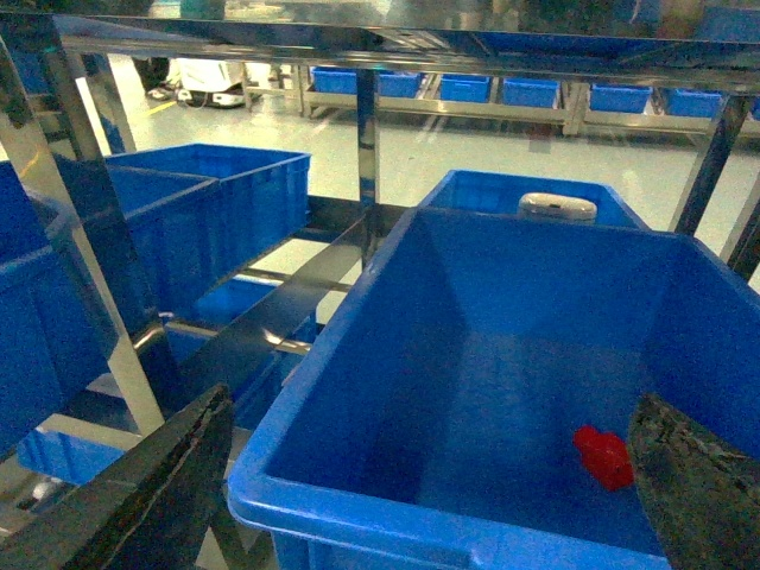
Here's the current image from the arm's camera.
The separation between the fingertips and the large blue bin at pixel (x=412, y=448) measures four hundred millimetres.
